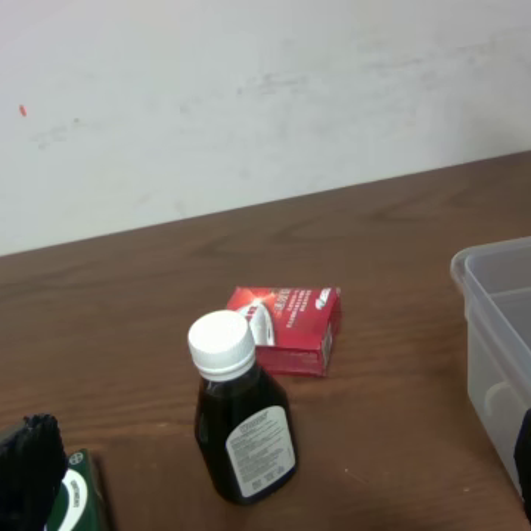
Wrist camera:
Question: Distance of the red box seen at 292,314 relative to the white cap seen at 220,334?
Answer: 13.4 centimeters

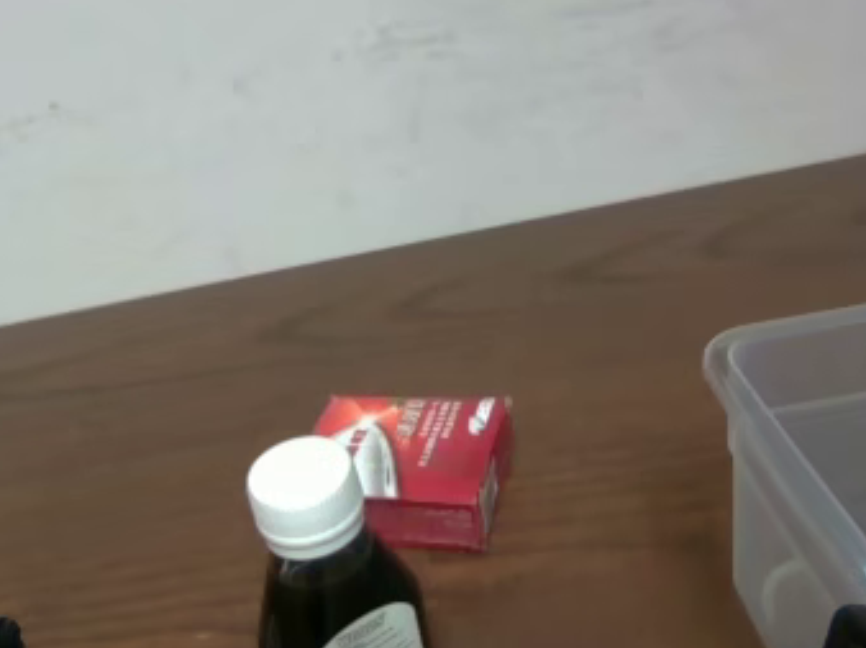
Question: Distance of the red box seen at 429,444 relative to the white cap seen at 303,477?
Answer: 13.4 centimeters

